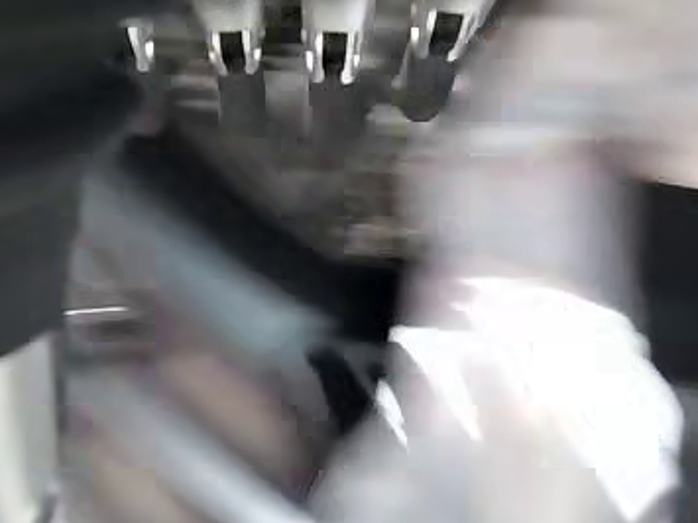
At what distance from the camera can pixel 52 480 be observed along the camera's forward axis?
85 millimetres

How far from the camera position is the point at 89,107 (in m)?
0.060

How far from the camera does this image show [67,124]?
2.33 inches

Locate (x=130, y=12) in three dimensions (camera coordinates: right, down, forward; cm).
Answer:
(-2.1, -2.4, 5.7)

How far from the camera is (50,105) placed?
0.057 meters

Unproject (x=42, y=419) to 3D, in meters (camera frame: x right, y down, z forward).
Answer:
(-0.041, 0.021, 0.077)

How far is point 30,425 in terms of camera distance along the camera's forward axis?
0.075 meters

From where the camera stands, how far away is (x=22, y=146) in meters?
0.056

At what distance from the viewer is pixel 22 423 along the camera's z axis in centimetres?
7.4

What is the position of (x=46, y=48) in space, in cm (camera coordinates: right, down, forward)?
(-2.7, -1.9, 5.3)

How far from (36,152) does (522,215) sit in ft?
0.434

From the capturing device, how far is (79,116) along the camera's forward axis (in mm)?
60

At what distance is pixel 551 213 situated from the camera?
0.170 m
